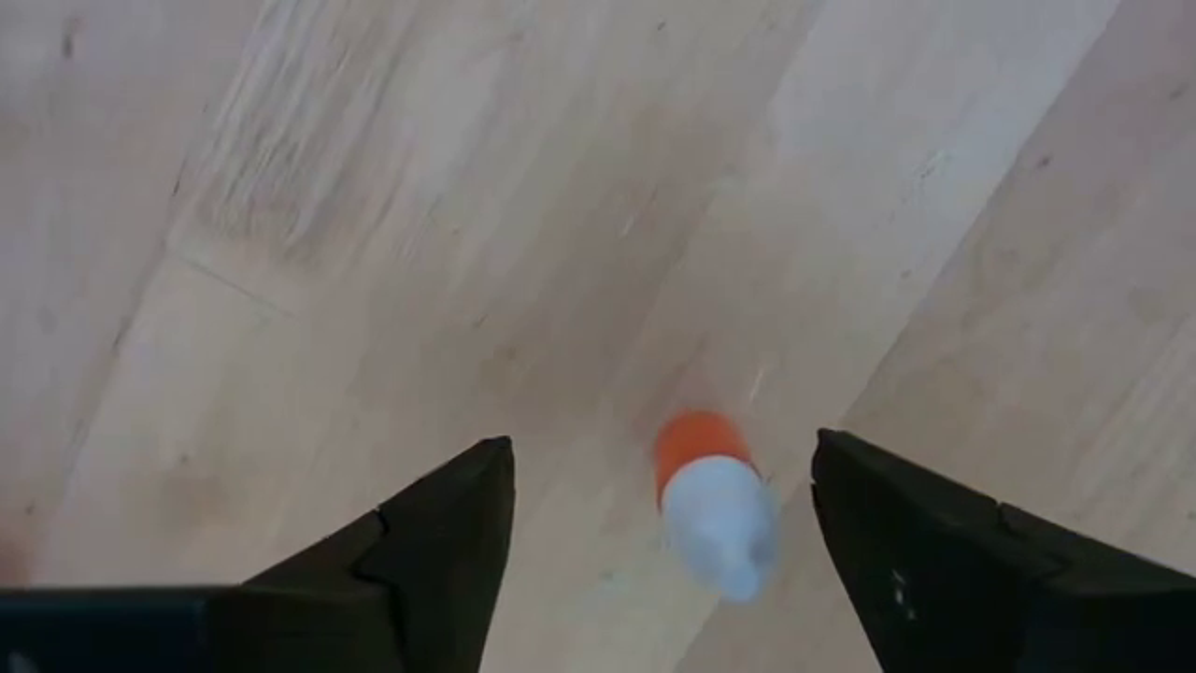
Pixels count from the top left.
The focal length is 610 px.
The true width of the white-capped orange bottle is 1.8 centimeters.
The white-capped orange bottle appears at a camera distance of 10.1 centimeters.
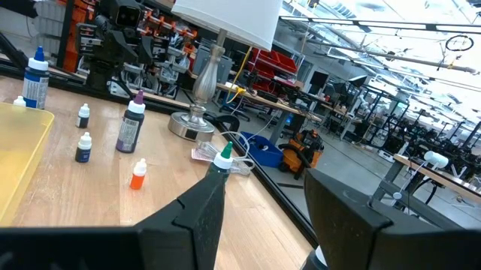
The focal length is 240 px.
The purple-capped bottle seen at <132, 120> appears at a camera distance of 43.0 centimeters.
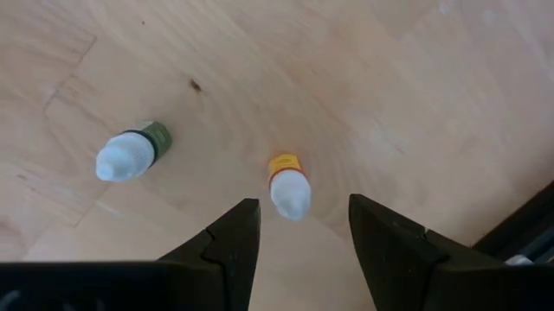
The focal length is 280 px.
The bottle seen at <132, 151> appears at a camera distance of 10.6 centimeters.
